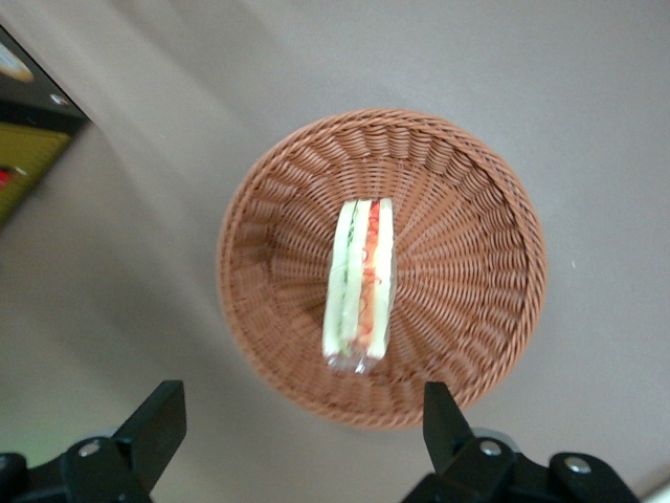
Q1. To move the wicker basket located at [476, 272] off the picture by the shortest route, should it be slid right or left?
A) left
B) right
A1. B)

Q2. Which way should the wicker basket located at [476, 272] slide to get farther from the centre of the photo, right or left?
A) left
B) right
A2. B)

